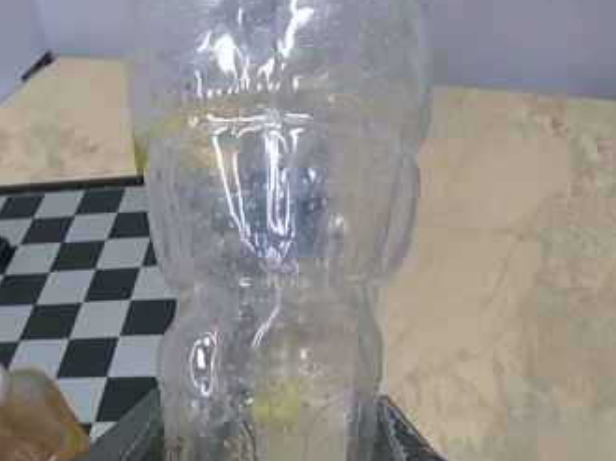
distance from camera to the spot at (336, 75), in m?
0.115
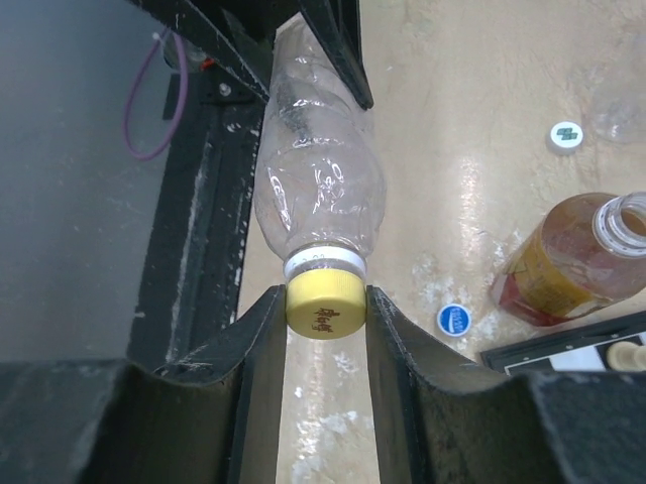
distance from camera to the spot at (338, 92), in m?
0.200
